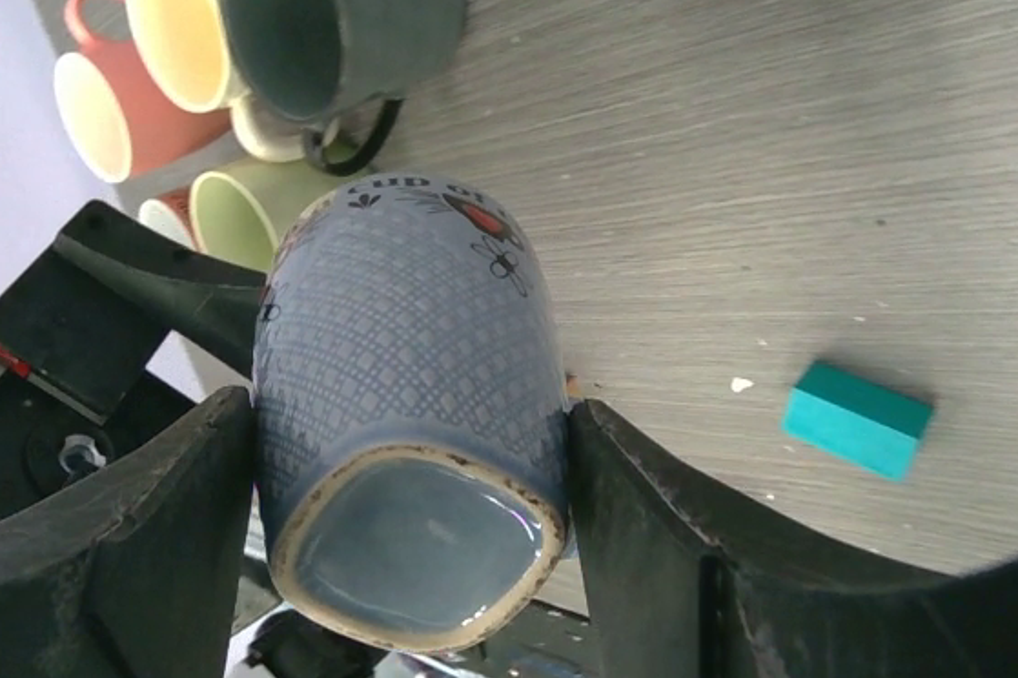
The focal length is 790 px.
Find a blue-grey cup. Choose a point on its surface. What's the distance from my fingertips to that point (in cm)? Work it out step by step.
Where the fingertips would meet: at (413, 404), depth ≈ 14.9 cm
Blue-grey cup: at (408, 361), depth ≈ 13.1 cm
Forward = object depth - fingertip depth = 13.1 - 14.9 = -1.8 cm
Right of the fingertips ≈ 0.0 cm
Down from the fingertips ≈ -0.9 cm
Straight-line distance = √(forward² + right² + down²) = √((-1.8)² + 0.0² + (-0.9)²) = 2.0 cm
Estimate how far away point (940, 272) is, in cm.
29.4
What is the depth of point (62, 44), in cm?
70.4
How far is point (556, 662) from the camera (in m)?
0.585
